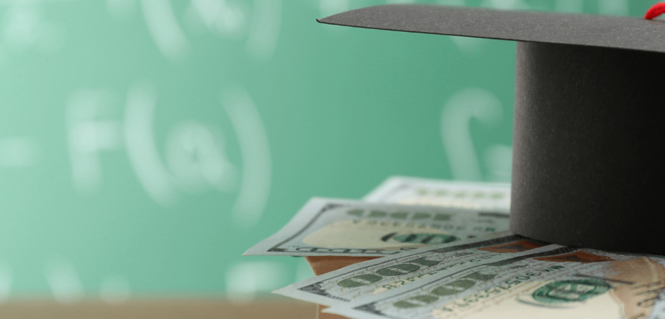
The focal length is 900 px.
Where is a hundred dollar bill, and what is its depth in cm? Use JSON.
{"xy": [407, 269], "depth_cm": 19.0}
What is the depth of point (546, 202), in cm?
20.8
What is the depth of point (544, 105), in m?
0.203
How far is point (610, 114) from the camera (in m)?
0.193
